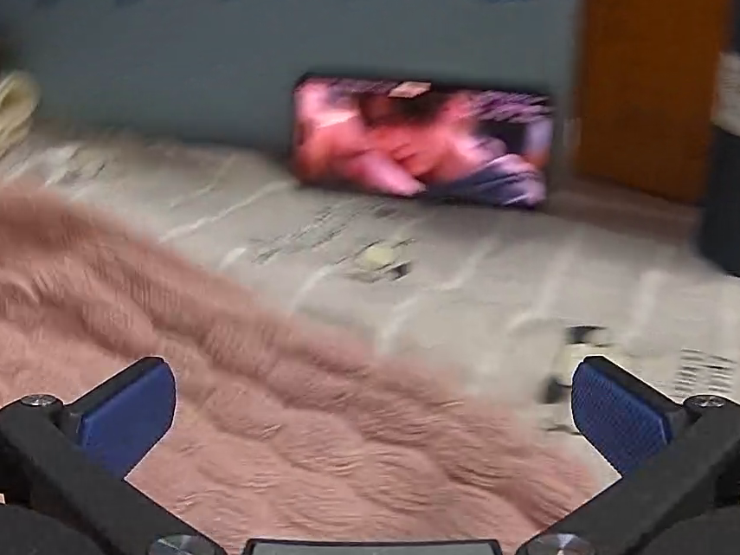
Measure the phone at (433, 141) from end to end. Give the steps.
Physical size ≈ 16.0 cm
Edge pixels: (294, 128), (549, 152)
Size in the image = √((549 - 294)² + (152 - 128)²) = 256 px
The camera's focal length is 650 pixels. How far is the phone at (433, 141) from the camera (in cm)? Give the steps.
Distance from the camera = focal length × physical size / size in the image = 650 × 16.0 / 256 = 40.6 cm
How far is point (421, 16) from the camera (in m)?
0.377
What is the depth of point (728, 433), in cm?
7.6
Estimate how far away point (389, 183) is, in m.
0.398
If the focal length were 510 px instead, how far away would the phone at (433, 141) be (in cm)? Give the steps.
Distance from the camera = focal length × physical size / size in the image = 510 × 16.0 / 256 = 31.9 cm
